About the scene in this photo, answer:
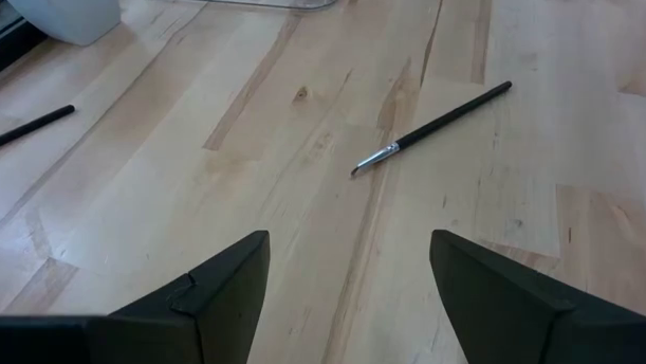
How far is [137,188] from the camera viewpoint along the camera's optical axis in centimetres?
21.0

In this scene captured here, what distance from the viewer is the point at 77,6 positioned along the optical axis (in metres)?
0.291

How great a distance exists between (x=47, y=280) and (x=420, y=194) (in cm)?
20.6

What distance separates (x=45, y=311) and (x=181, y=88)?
170 millimetres

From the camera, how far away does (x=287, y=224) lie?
0.616ft

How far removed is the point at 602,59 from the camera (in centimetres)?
25.1

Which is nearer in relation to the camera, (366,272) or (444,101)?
(366,272)

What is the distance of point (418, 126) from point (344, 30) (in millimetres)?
127

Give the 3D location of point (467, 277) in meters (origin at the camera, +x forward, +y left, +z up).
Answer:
(0.085, -0.036, -0.024)

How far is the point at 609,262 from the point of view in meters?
0.163

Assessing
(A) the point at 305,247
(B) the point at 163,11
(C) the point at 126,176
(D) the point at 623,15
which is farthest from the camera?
(B) the point at 163,11

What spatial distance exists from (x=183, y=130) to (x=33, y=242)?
10.8 centimetres

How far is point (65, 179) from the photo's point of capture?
0.716ft

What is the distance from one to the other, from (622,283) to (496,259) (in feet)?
0.411

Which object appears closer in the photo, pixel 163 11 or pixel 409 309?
pixel 409 309

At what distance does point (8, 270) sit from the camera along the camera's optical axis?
0.183 metres

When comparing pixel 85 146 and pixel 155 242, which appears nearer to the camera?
pixel 155 242

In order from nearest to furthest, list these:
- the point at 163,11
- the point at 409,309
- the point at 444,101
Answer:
the point at 409,309
the point at 444,101
the point at 163,11

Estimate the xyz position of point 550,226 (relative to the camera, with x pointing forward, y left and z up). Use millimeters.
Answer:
(176, -118, -23)

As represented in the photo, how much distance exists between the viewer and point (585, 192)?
0.187 meters

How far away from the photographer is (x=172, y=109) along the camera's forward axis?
25.1 cm

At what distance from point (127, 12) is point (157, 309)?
38.4 cm

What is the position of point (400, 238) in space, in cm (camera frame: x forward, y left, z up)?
(17.8, -4.0, -2.9)
